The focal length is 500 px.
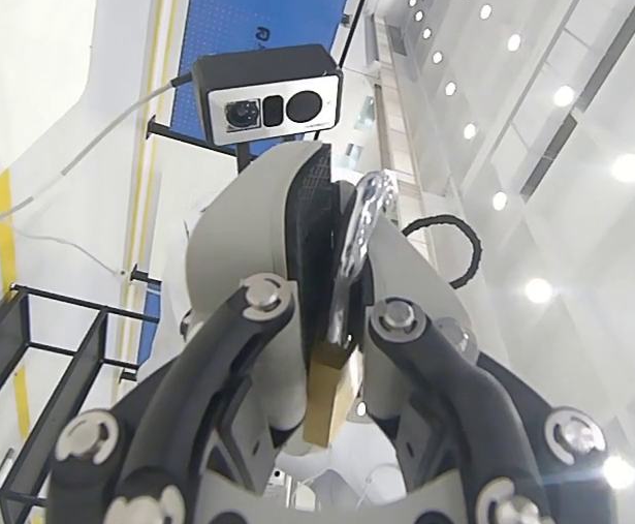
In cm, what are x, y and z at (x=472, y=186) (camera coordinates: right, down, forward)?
(343.9, -166.0, 1067.8)

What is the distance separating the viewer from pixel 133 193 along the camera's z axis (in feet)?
11.756

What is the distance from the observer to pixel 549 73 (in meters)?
9.476

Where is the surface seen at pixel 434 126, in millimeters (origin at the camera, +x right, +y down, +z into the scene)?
(2829, -3263, 11539)

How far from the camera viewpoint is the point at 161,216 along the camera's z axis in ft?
13.534

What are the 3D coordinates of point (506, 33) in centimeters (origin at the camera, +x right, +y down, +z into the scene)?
(421.4, -505.4, 1018.0)

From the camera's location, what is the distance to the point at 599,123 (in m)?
8.696

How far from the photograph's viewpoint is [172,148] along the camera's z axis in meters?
3.665

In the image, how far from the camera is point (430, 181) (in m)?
11.368

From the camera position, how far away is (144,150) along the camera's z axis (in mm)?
3491

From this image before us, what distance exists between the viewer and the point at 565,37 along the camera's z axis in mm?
9225

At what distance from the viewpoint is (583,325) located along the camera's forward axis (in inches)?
337.41
